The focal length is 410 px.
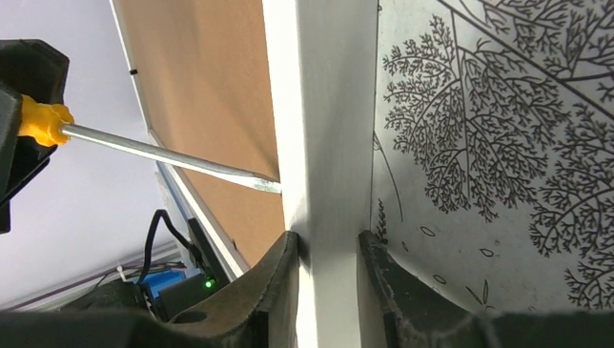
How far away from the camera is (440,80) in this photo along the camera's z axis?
9.9 centimetres

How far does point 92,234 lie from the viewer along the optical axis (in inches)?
28.16

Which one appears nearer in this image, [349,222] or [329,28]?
[329,28]

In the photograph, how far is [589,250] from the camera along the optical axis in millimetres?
77

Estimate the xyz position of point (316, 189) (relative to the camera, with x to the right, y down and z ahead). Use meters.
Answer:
(0.003, 0.005, 0.127)

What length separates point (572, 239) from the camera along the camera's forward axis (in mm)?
80

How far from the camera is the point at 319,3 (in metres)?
0.103

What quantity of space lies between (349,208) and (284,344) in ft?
0.178

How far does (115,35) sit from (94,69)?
5.3cm

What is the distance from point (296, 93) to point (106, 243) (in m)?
0.734

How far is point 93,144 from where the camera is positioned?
2.041 feet

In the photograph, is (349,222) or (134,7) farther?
(134,7)

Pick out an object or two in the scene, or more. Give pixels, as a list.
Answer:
- screwdriver [161, 153]

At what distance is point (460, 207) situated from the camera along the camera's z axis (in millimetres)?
106

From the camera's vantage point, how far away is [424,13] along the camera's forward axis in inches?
3.83

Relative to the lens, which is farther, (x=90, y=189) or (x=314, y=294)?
(x=90, y=189)

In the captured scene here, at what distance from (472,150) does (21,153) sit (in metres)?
0.207

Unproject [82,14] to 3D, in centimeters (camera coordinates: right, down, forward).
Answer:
(-26.8, -19.0, 51.2)
